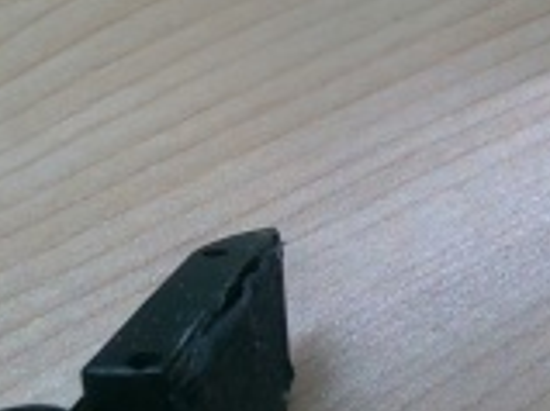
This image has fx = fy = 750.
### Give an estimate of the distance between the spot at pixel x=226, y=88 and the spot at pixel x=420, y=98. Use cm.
3.5 centimeters

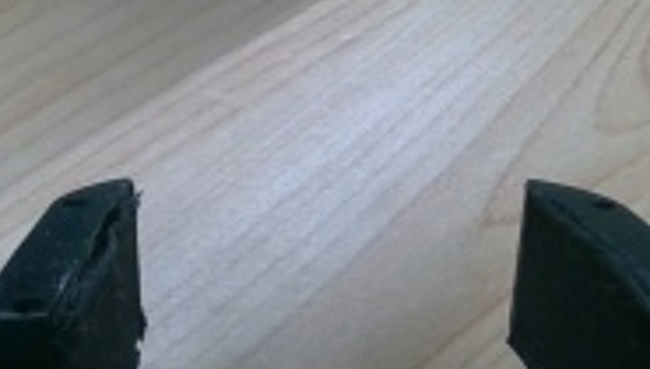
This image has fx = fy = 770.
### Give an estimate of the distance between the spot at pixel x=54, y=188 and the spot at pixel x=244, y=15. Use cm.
5.4 centimeters

